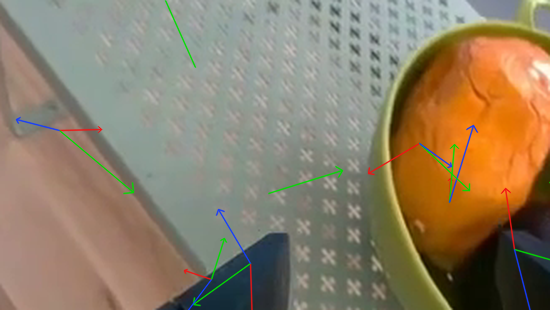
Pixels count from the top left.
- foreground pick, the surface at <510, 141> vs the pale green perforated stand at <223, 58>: The surface at <510, 141>.
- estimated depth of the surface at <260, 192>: 23 cm.
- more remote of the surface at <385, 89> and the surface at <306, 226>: The surface at <385, 89>.
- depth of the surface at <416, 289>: 16 cm.
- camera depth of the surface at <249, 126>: 24 cm.
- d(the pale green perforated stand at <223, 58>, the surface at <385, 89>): 8 cm.
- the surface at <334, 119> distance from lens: 26 cm.
